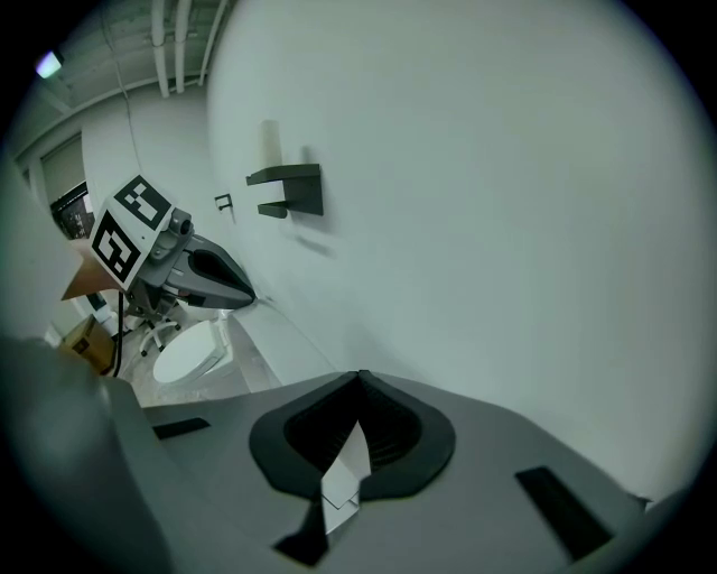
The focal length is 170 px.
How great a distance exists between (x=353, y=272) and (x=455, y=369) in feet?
0.832

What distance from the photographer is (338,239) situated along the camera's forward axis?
0.317 metres

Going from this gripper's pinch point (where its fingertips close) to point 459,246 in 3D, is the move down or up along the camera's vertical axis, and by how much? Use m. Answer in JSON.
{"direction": "up", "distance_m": 0.103}

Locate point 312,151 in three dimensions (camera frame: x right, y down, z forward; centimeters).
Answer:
(-8.8, -26.0, 26.2)

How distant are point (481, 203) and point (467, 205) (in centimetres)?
1.4

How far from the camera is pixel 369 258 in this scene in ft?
0.932

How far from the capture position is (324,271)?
1.337 ft

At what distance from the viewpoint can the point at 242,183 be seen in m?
0.620

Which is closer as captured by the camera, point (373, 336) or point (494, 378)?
point (494, 378)

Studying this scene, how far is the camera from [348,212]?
0.270m

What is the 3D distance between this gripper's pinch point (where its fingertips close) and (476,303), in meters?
0.177

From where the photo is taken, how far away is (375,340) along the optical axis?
375 mm

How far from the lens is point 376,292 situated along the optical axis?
0.306 metres

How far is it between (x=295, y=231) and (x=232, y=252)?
6.173ft

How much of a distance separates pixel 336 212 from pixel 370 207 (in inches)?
3.15

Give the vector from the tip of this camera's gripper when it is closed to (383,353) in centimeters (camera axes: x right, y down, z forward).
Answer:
(6.5, 9.5, 27.0)

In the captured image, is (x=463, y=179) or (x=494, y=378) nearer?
(x=463, y=179)

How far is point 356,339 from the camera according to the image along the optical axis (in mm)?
435

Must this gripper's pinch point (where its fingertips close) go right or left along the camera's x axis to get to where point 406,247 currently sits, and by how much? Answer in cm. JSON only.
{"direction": "right", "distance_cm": 7.3}

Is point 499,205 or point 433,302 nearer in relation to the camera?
point 499,205

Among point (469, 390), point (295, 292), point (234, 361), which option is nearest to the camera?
point (469, 390)

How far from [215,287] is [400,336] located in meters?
0.299

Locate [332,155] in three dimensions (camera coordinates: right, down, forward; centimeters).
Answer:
(-4.4, -22.4, 23.7)

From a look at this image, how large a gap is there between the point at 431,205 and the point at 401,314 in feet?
0.584

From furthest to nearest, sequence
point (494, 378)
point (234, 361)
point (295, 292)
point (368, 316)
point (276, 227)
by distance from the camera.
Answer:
1. point (234, 361)
2. point (295, 292)
3. point (276, 227)
4. point (368, 316)
5. point (494, 378)

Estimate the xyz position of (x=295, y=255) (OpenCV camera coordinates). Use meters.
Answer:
(-0.191, -0.105, 0.490)

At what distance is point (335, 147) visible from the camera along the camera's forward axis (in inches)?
8.88
